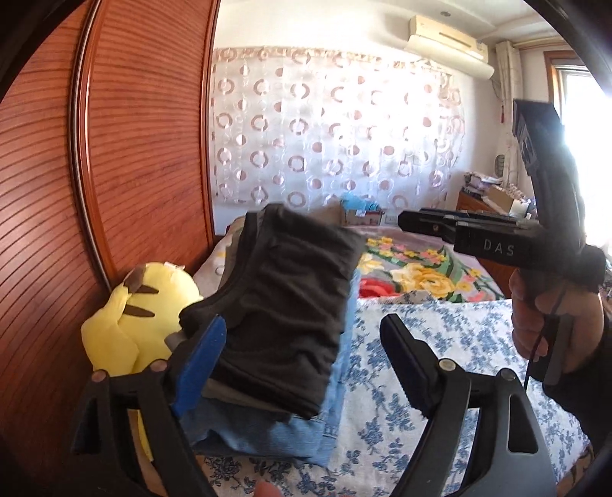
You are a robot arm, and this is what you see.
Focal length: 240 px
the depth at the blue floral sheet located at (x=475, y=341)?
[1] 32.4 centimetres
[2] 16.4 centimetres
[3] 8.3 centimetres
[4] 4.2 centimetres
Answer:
1
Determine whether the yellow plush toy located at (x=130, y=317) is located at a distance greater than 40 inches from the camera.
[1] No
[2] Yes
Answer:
1
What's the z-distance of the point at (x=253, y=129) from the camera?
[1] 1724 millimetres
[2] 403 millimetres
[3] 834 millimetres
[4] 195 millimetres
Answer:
1
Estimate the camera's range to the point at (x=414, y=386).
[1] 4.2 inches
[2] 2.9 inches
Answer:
2
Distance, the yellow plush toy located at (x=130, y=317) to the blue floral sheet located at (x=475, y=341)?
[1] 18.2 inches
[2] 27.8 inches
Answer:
2
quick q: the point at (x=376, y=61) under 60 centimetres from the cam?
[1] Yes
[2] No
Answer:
2
